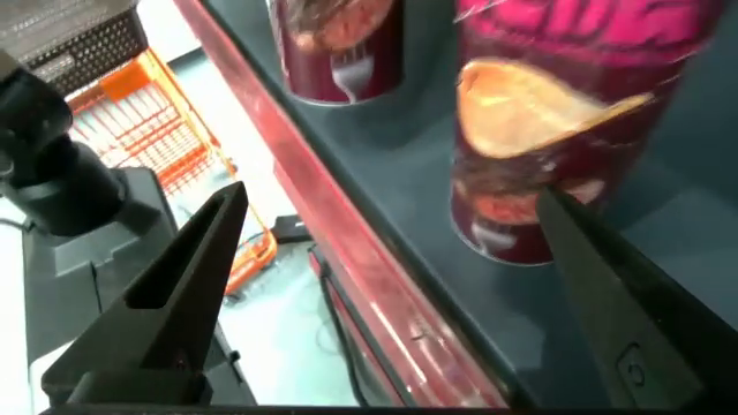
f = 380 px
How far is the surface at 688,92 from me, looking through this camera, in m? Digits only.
0.223
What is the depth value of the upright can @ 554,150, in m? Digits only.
0.113
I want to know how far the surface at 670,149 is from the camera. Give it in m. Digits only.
0.205
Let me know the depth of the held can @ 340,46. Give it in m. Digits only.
0.165
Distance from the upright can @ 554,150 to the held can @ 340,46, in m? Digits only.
0.101
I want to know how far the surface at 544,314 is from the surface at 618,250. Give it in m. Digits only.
0.084
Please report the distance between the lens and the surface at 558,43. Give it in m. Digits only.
0.089
